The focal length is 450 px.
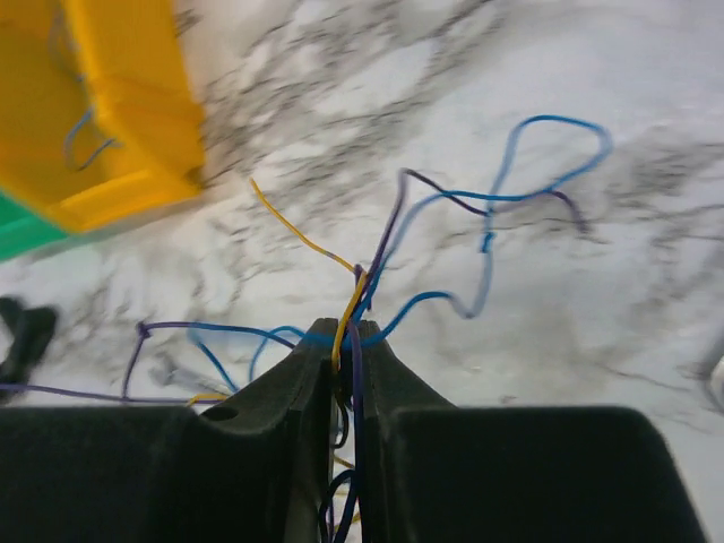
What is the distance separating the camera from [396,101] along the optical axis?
241mm

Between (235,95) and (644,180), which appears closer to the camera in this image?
(644,180)

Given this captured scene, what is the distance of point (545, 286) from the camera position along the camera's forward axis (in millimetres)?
221

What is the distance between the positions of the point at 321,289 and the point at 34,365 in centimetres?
32.9

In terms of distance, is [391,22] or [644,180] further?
[391,22]

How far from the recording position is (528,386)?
0.23m

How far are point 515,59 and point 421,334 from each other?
0.490 feet

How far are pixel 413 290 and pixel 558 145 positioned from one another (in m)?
0.10

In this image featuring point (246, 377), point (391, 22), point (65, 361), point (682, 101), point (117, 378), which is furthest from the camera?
point (65, 361)

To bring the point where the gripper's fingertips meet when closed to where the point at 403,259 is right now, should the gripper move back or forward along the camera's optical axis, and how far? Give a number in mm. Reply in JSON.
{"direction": "forward", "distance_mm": 102}

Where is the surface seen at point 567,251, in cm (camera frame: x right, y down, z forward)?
(9.8, -1.1, 21.5)

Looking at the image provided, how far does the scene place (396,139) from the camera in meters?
0.24

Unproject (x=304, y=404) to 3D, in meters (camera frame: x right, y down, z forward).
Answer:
(-0.011, 0.024, 0.082)

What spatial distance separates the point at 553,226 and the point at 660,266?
0.05m

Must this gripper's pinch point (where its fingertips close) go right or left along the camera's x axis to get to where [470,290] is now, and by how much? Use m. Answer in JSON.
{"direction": "right", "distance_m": 0.062}

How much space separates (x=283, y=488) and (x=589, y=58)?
0.22 metres

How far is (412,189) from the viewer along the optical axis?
0.800ft

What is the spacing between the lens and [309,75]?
0.26 meters

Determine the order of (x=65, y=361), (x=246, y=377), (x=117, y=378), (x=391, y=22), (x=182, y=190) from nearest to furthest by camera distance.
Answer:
1. (x=391, y=22)
2. (x=182, y=190)
3. (x=246, y=377)
4. (x=117, y=378)
5. (x=65, y=361)

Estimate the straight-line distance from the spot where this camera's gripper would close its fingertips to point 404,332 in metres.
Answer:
0.11

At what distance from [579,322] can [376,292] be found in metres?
0.11

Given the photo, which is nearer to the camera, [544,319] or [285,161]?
[544,319]

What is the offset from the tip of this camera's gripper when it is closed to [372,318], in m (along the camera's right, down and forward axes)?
(0.011, 0.007, 0.115)

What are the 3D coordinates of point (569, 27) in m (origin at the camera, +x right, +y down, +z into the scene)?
(0.095, -0.114, 0.203)

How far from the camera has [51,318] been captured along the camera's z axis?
388mm

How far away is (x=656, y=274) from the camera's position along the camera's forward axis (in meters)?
0.20

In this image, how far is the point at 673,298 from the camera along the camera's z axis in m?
0.20
